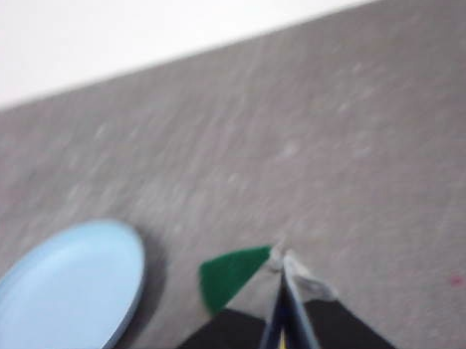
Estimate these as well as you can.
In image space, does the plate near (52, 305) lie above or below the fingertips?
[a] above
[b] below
[b] below

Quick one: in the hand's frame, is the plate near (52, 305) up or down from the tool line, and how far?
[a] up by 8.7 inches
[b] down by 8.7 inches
[b] down by 8.7 inches

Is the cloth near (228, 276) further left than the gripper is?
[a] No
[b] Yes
[b] Yes

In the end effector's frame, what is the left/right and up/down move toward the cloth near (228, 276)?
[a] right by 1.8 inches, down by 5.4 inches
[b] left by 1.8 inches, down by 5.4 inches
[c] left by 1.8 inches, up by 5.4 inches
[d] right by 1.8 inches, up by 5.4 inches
[b] left by 1.8 inches, down by 5.4 inches

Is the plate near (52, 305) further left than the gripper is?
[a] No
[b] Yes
[b] Yes

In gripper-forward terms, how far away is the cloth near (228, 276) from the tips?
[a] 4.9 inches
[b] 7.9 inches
[b] 7.9 inches

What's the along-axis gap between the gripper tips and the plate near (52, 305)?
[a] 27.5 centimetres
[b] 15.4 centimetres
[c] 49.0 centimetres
[a] 27.5 centimetres

